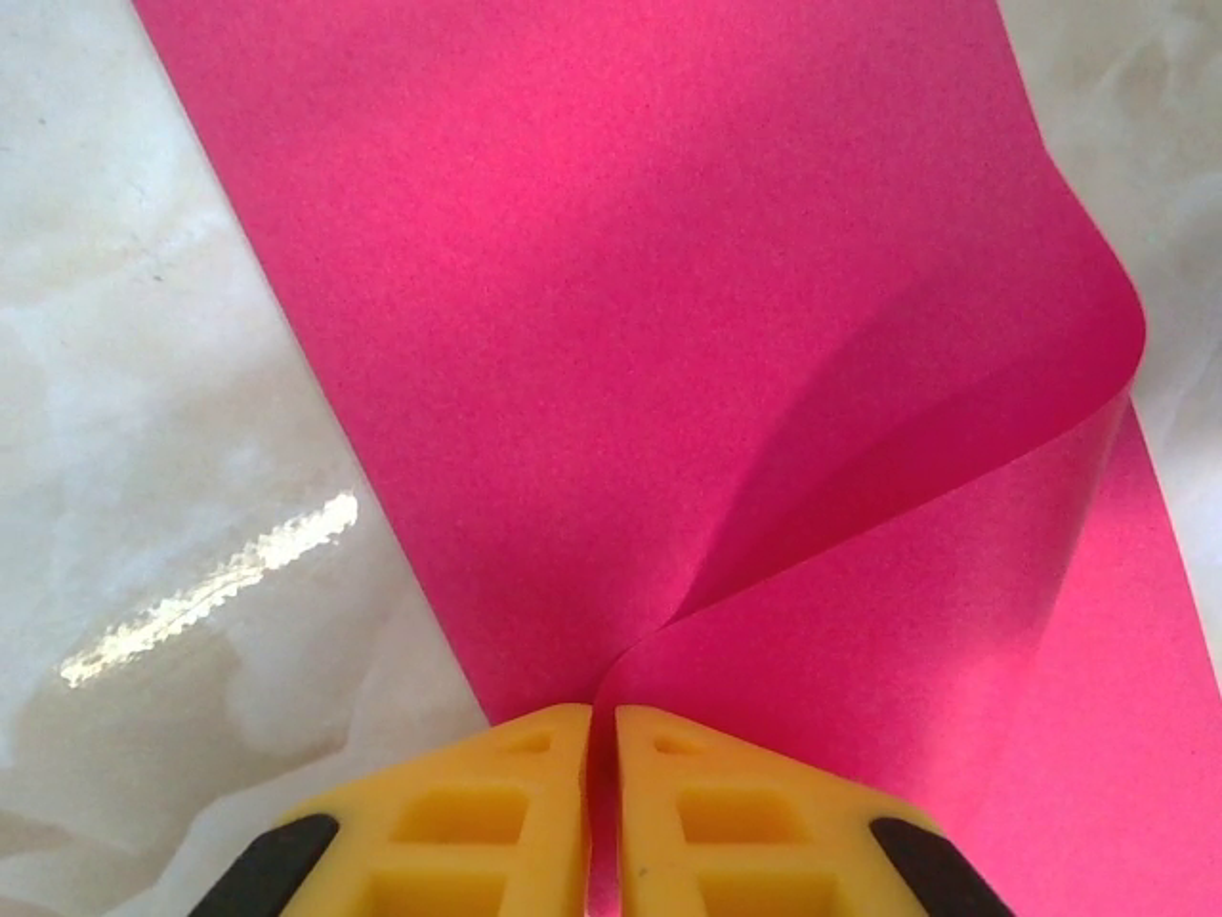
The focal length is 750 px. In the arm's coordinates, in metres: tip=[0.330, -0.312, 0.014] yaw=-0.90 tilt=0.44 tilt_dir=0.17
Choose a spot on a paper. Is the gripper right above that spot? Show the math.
Paper: pixel (715, 319)
Spot straight below the gripper: (603, 735)
Offset right in the image ≈ 0.013 m
Offset up in the image ≈ 0.052 m
Image right, in the arm's axes = (cos(yaw), sin(yaw)) = (cos(-0.90), sin(-0.90)) = (0.622, -0.783)
Image up, in the arm's axes = (-sin(yaw), cos(yaw)) = (0.783, 0.622)
Move = offset right × image right + offset up × image up = 0.013 × (0.622, -0.783) + 0.052 × (0.783, 0.622) = (0.049, 0.022) m
New position = tip + move = (0.330, -0.312) + (0.049, 0.022) = (0.379, -0.290) m
Distance to move = √(0.049² + 0.022²) = 0.054 m
Lined up (within 0.02 m)? 0.054 ≥ 0.02, so no
